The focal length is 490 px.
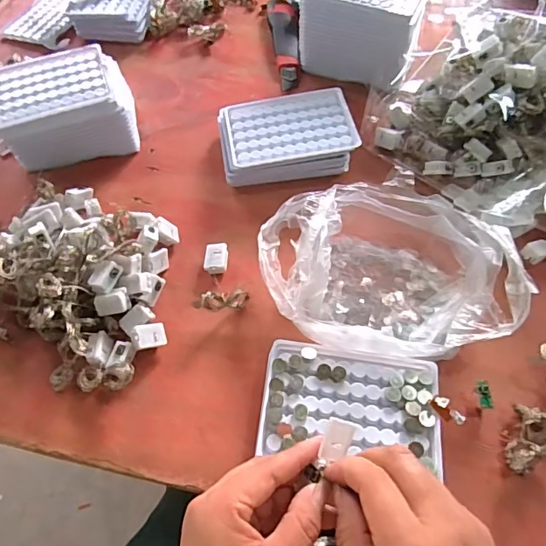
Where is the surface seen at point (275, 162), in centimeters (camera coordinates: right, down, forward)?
(0.3, -11.2, 48.7)

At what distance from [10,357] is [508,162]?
0.497 m

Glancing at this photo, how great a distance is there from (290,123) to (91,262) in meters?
0.248

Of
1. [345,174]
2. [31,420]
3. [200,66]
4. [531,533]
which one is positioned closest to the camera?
[531,533]

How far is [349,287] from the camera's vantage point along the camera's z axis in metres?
0.449

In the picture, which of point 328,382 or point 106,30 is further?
point 106,30

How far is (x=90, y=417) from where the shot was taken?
0.388 metres

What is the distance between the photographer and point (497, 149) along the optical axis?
1.636 feet

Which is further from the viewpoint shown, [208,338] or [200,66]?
[200,66]

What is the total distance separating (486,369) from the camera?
414 mm

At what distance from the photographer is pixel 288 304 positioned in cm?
39.3

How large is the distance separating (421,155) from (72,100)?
14.51 inches

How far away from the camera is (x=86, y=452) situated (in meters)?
0.373

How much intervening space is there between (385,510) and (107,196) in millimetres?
389

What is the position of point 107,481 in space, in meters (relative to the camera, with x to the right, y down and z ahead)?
(-0.285, 0.359, 0.843)

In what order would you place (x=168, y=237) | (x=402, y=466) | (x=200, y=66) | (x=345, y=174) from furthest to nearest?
(x=200, y=66) → (x=345, y=174) → (x=168, y=237) → (x=402, y=466)

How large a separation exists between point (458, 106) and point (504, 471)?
34.5 centimetres

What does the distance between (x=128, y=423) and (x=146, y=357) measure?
2.16 inches

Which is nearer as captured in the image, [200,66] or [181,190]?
[181,190]

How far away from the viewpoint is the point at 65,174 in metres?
0.510

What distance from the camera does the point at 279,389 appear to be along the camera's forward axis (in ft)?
1.235

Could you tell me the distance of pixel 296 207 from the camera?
434mm

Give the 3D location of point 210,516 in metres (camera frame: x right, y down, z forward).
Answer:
(-0.034, 0.133, 0.269)
